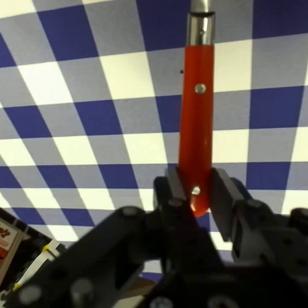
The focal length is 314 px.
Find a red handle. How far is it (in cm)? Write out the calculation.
Position in the image: (197, 123)
Edge pixels: (180, 130), (212, 130)
Size in the image = 212 − 180 = 32 px
Real size ≈ 1.6 cm
Distance from the camera = focal length × real size ÷ size in the image = 314 × 1.6 ÷ 32 = 15.7 cm
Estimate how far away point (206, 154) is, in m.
0.157
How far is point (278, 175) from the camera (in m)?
0.327
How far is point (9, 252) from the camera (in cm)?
158.5
